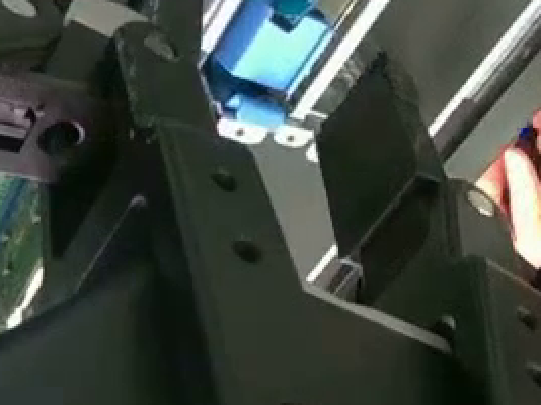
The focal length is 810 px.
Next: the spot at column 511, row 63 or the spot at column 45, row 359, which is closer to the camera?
the spot at column 45, row 359
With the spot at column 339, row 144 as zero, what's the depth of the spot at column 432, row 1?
16.2 centimeters
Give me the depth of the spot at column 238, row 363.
6.9 centimeters
